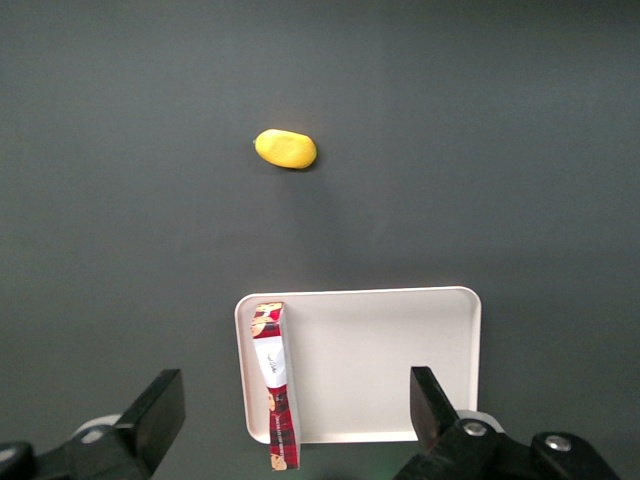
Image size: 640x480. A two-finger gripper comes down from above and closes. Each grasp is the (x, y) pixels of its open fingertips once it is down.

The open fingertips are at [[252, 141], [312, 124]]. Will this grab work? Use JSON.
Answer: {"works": false, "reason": "slips"}

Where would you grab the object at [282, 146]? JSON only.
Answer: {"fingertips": [[285, 173], [288, 124]]}

